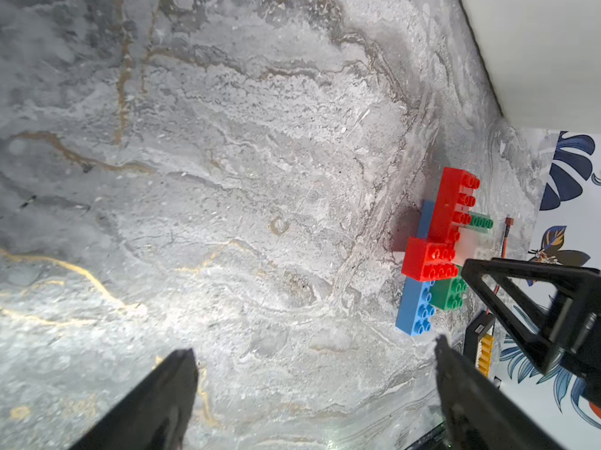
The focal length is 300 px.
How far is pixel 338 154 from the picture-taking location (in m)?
0.210

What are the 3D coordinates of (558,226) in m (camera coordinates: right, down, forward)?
(0.560, 0.003, 0.620)

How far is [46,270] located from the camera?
0.129 meters

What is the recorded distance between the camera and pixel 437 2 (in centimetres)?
23.7

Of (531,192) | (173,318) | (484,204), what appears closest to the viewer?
(173,318)

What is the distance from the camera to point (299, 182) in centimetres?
19.5

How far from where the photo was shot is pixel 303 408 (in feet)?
0.836

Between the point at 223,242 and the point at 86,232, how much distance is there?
62mm

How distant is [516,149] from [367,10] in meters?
0.373

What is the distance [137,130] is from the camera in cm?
13.4

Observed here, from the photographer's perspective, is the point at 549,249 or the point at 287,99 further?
the point at 549,249

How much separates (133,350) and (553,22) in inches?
14.27

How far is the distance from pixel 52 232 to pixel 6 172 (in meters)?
0.025

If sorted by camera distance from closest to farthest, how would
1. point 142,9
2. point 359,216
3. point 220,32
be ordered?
1. point 142,9
2. point 220,32
3. point 359,216

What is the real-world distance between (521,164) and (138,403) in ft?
1.868

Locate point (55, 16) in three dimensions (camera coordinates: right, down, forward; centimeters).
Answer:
(-9.0, -7.2, 10.9)

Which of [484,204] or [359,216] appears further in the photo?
[484,204]

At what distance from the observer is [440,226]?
0.269 m

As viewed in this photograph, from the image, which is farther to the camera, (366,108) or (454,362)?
(366,108)

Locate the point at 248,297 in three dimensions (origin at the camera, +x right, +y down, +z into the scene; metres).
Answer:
(-0.032, 0.041, 0.192)

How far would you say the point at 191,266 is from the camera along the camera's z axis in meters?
0.165

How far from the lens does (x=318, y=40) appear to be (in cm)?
17.6

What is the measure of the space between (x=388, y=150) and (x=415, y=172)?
0.051 metres
